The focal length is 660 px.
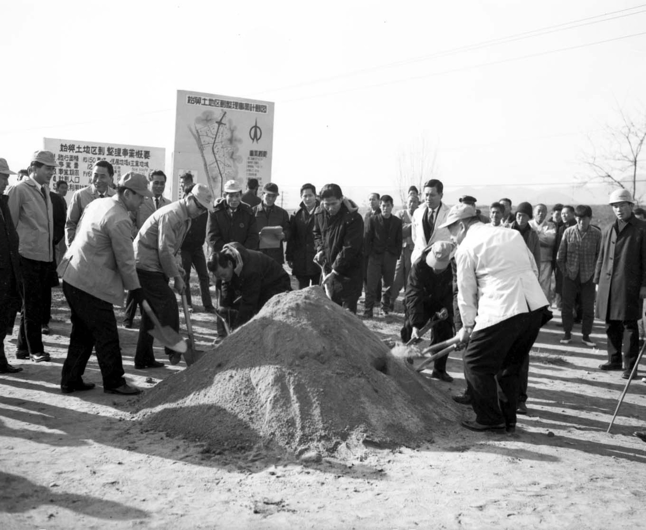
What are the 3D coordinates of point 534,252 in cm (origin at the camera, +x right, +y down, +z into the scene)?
(292, -17, 910)

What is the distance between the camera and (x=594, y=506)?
3.68 meters

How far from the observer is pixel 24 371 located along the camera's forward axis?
6.39 m

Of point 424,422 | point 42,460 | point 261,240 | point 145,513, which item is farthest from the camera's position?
point 261,240

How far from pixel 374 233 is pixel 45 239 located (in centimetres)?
548

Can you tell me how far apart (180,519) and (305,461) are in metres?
1.09

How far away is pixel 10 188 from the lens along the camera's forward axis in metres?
6.93

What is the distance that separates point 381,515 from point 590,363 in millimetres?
5542

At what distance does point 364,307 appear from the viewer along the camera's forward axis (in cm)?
1105

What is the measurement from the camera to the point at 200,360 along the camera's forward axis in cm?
557

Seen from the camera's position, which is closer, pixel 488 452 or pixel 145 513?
pixel 145 513

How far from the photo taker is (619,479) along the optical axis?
4.15m

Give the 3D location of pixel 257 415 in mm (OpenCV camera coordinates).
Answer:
(-473, 1092, 4770)

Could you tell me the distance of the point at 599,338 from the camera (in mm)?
9984

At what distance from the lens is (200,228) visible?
9.69m

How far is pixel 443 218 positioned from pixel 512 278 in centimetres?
247

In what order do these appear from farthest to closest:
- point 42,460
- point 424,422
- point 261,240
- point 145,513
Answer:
point 261,240 → point 424,422 → point 42,460 → point 145,513

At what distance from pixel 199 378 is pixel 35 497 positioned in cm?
179

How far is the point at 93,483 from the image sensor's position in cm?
388

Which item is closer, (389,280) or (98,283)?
(98,283)

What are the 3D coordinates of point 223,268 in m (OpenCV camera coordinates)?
(-0.98, 0.04, 6.50)

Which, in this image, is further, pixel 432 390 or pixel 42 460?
pixel 432 390

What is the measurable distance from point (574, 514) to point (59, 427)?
11.7 ft
